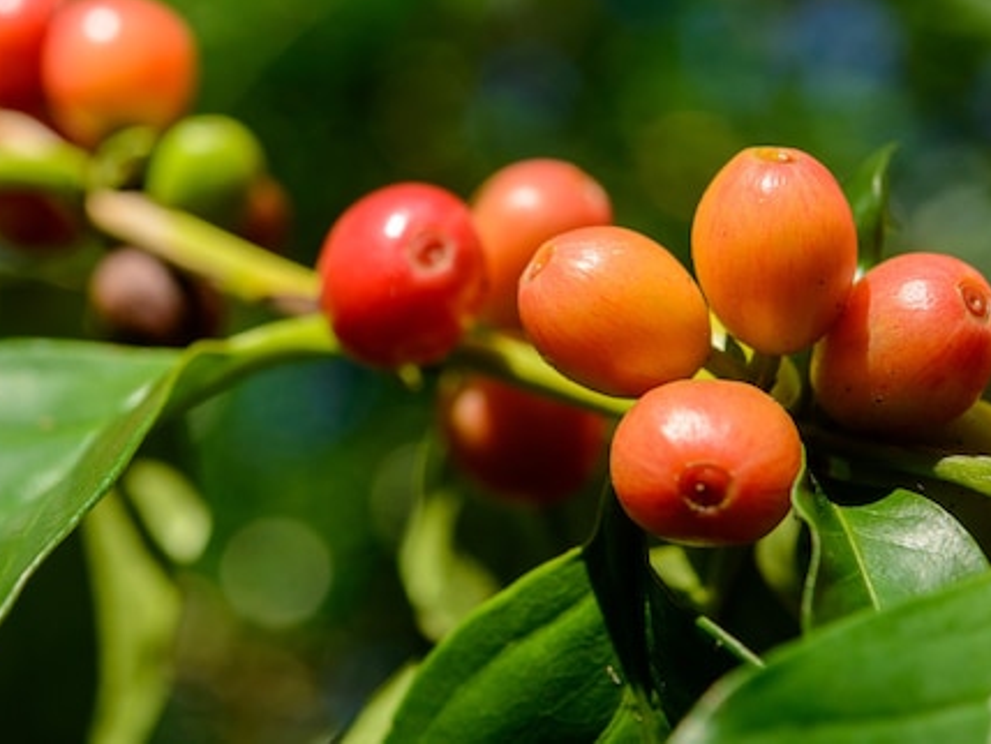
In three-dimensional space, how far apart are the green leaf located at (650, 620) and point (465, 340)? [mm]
About 37 mm.
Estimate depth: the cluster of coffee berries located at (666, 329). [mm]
About 186 mm.
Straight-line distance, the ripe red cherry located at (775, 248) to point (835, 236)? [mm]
About 5 mm.
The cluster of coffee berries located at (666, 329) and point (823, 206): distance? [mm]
About 15 mm.
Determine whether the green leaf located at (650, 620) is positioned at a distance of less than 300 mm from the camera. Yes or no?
Yes.
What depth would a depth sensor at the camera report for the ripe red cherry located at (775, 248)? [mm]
About 182 mm.
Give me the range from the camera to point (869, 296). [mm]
About 186 mm.
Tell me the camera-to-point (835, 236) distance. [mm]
About 184 mm.
